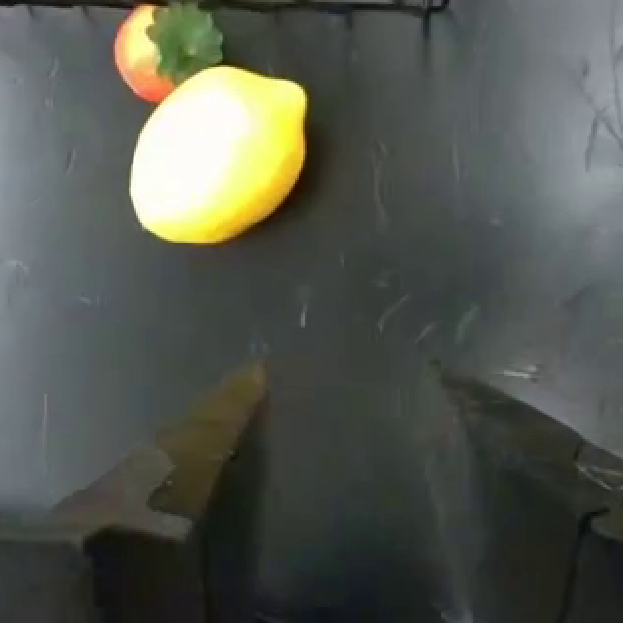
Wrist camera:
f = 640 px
1. If paint floods the photo upward from the bottom, does the lemon located at (218,159) stay clear of it longer than the small red-orange toy tomato located at (167,50)?
no
2. After exchanging the two side halves of this picture, would the left half contain the lemon located at (218,159)?
no
3. The small red-orange toy tomato located at (167,50) should sit in the middle of the final image. Trimming is not allowed, only adding canvas: which side, left or right?
left
